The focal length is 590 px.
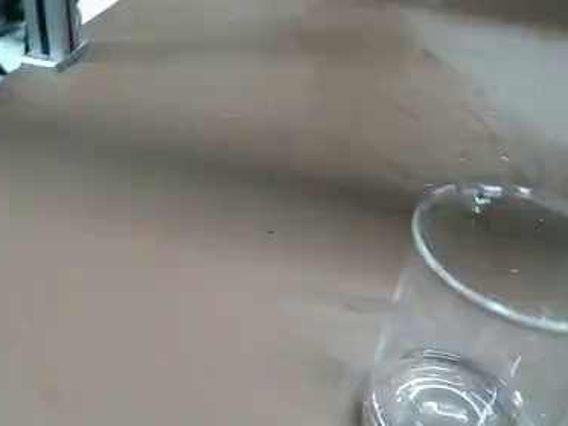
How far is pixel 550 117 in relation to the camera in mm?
653

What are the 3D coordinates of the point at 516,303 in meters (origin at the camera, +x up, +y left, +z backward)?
(-0.039, -0.100, -0.257)

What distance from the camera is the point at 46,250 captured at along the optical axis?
1.238 feet

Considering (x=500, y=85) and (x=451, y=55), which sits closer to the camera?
(x=500, y=85)

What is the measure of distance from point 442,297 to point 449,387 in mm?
47

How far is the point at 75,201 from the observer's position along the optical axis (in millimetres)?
425

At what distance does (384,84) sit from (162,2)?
1.155 ft

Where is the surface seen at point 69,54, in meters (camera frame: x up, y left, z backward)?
(0.165, 0.224, -0.615)

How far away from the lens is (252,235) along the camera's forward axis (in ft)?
1.373

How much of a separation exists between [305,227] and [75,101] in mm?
270

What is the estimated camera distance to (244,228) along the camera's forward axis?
0.422 metres

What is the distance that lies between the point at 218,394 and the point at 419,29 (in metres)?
0.691

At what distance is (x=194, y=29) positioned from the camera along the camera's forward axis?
0.751m

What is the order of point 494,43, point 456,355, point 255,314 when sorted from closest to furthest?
point 456,355, point 255,314, point 494,43

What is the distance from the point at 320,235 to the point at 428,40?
493 millimetres

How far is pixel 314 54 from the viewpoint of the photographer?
72.8cm

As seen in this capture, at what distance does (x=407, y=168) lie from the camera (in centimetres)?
52.5

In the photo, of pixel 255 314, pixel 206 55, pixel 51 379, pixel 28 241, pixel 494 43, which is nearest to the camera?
pixel 51 379

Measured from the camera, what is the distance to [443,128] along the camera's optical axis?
60.1 cm

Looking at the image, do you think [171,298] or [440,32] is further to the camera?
[440,32]

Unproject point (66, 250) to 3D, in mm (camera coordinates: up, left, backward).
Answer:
(-24, 143, -380)

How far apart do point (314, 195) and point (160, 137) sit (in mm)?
149

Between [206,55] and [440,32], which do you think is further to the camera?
[440,32]
